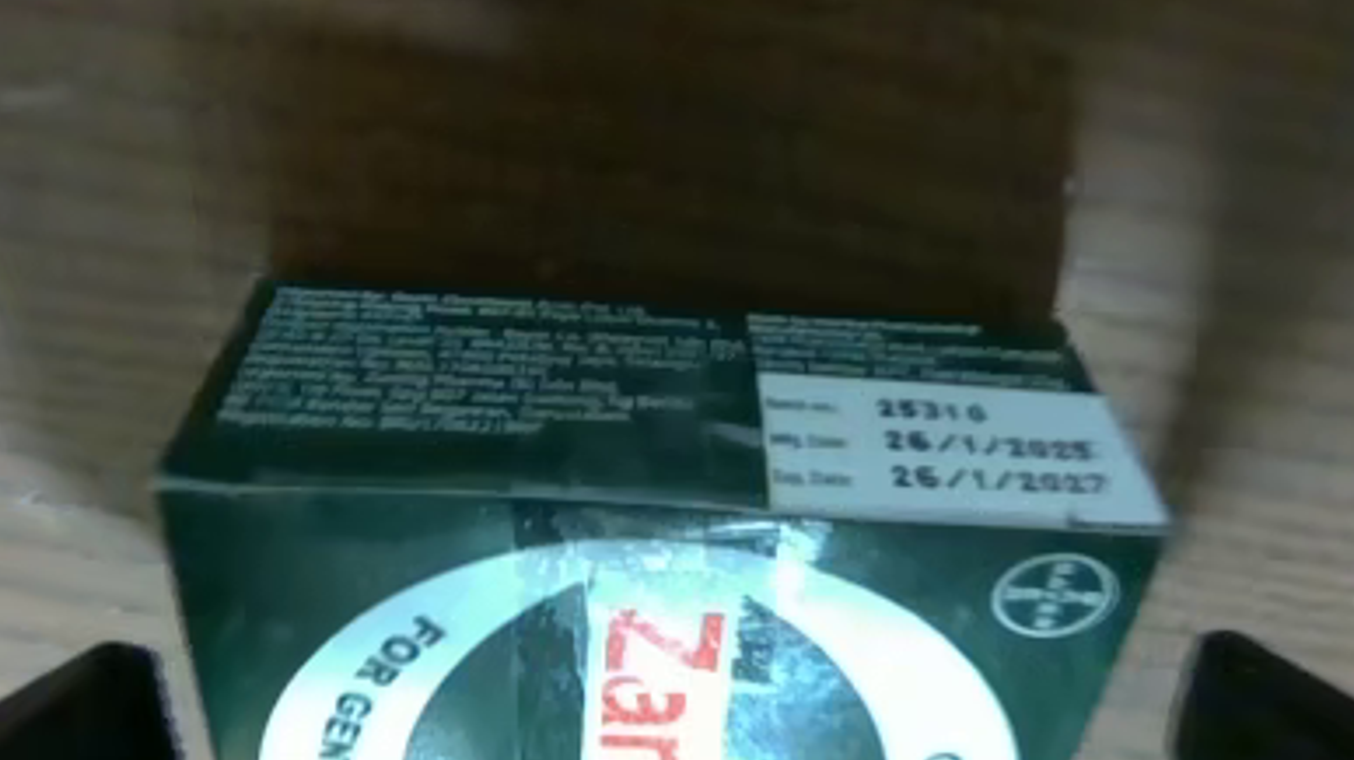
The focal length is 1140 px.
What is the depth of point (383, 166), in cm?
8.4
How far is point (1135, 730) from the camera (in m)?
0.12
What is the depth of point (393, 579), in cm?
7.2
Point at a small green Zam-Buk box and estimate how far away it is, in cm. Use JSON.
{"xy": [663, 579], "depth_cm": 7.1}
